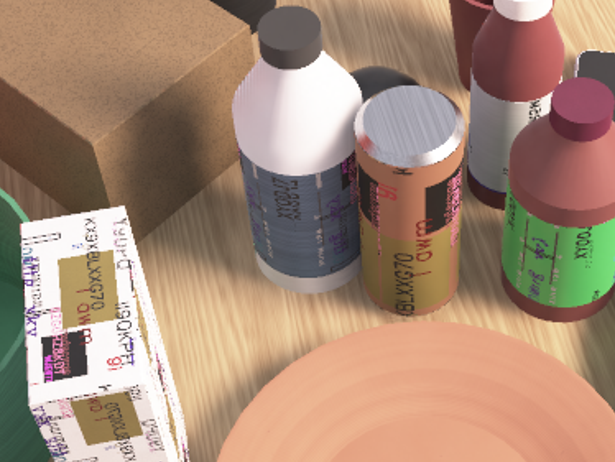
which is nearer, the bottle at pixel (510, 74) or the box at pixel (109, 397)
Closer: the box
How much distance lies between the box at pixel (109, 397) and point (326, 239), point to point? Roughly is fine.
221 mm or so.
how far away is point (352, 277) from the camera in this shot
Roughly is fine.
Somewhere near 742 mm.
What depth would a depth sensor at the camera report for point (45, 403)? Roughly is fine.
502 mm.
How far does the camera sit from point (101, 316)? Roughly is fine.
522 mm from the camera.
If you measured straight from the bottle at pixel (510, 74) to point (45, 403) with a ruler, what would you get? Roughly is fine.
roughly 305 mm
So how far is point (170, 249) from point (492, 84)? Roughly is fine.
That's roughly 209 mm.
Please verify whether the lens is less than 300 mm from point (291, 235).
No.
